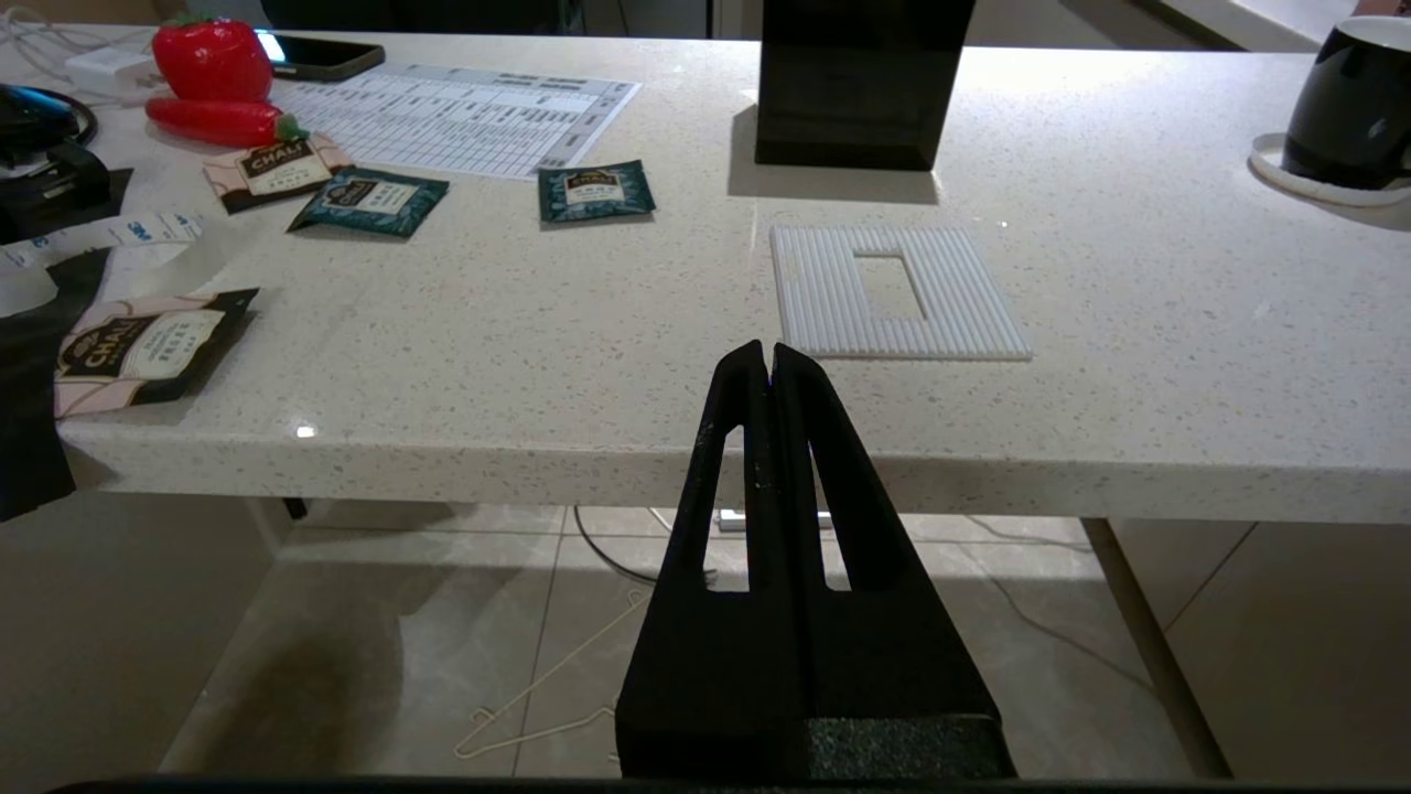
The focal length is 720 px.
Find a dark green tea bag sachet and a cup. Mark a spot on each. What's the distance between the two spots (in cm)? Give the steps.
Dark green tea bag sachet: pixel (604, 191), depth ~ 48.8 cm
Cup: pixel (1349, 125), depth ~ 48.8 cm
Difference in the image plane ~ 50.9 cm
Depth difference = 48.8 - 48.8 = 0.0 cm
Straight-line distance = sqrt(difference in the image plane**2 + depth difference**2) = sqrt(50.9**2 + 0.0**2) = 50.9 cm
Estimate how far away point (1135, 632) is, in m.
1.20
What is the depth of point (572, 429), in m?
0.33
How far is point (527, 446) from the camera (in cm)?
32.0
